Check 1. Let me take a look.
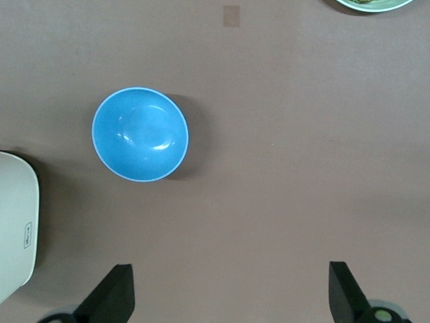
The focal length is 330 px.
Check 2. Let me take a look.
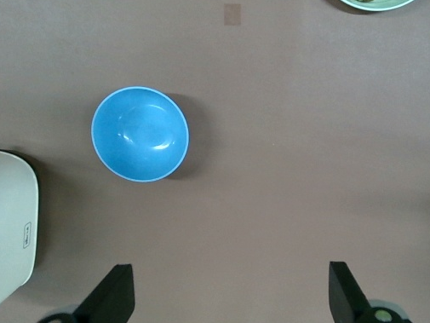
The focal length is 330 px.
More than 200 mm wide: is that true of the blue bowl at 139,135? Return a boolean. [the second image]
false
